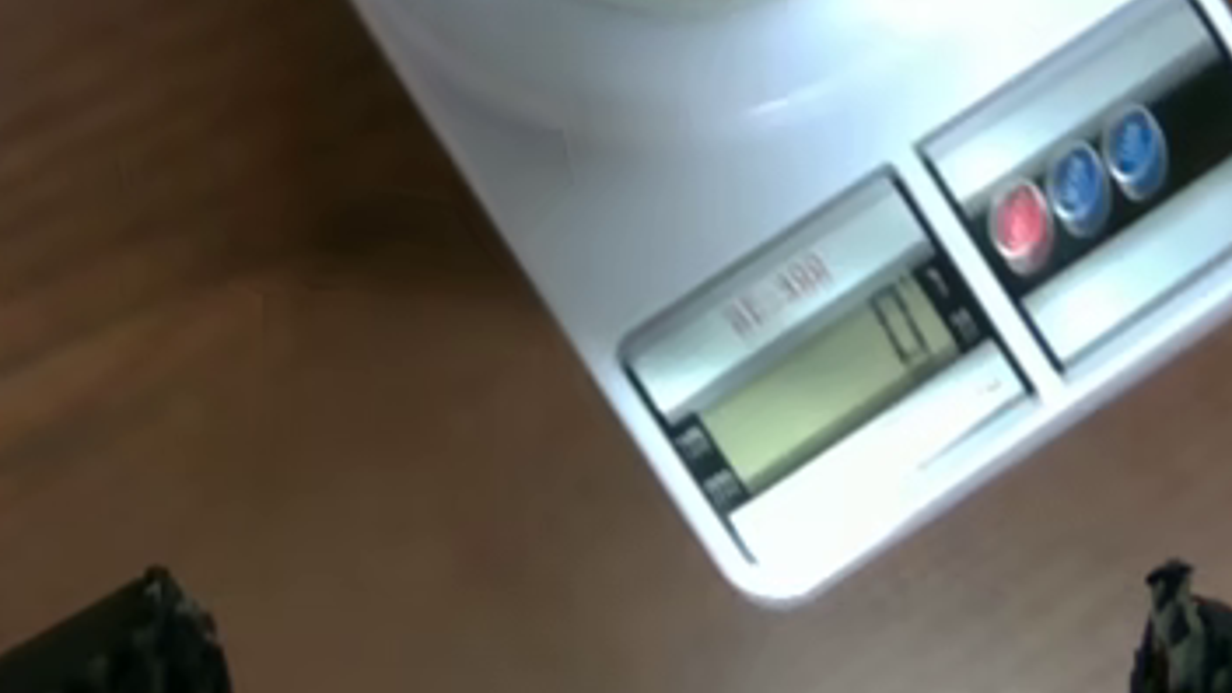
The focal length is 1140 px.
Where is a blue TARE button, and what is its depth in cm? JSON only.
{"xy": [1132, 138], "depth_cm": 23.5}
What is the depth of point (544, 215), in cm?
22.8
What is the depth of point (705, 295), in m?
0.228
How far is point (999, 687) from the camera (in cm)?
23.8
